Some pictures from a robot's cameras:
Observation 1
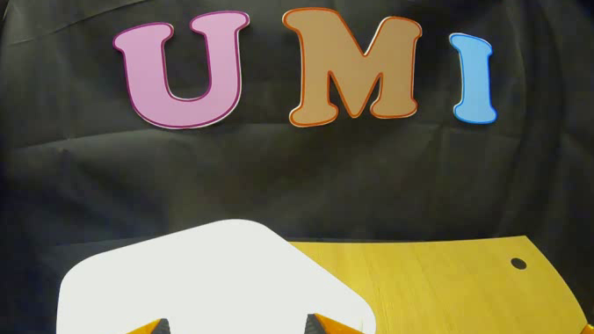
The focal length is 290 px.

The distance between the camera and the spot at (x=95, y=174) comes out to 58.8 cm.
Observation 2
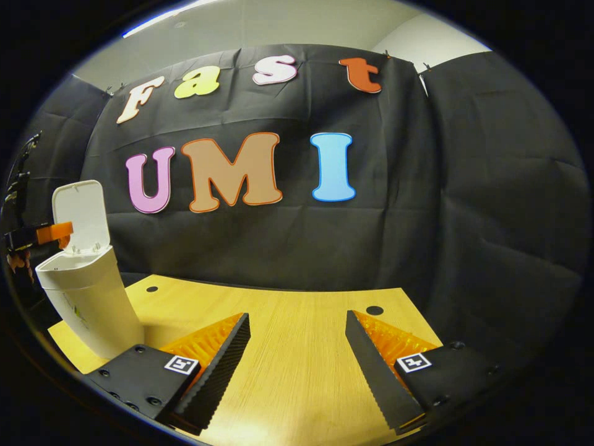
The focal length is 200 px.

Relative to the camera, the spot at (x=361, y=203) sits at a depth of 72.8 cm.
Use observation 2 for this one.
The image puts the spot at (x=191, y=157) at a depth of 71.9 cm.
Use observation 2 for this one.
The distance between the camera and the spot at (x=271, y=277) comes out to 77.9 cm.
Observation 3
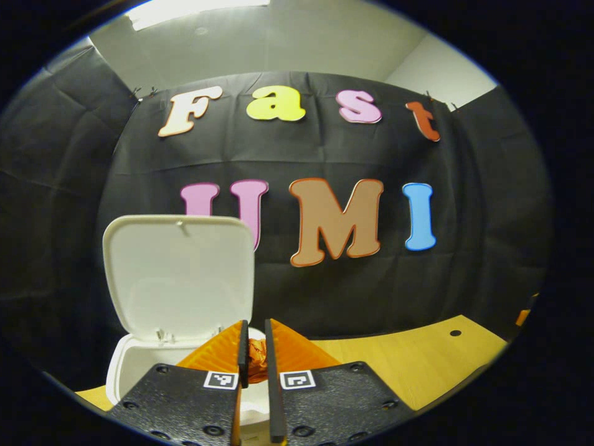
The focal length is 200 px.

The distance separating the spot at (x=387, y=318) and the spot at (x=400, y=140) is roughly 76.8 cm.
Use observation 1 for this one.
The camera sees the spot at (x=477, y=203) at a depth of 72.3 cm.
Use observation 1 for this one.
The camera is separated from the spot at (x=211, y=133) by 59.9 cm.
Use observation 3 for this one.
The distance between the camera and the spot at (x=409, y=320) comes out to 62.5 cm.
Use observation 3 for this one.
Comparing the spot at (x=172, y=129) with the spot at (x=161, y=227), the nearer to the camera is the spot at (x=161, y=227).
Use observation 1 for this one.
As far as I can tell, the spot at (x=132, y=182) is 61.8 cm from the camera.
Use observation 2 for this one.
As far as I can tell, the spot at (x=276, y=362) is 34.0 cm from the camera.
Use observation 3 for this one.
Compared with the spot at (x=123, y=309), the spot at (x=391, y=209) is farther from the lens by 47.6 cm.
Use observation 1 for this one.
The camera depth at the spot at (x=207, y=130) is 59.5 cm.
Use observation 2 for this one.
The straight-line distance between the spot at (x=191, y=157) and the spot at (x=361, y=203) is 70.4 cm.
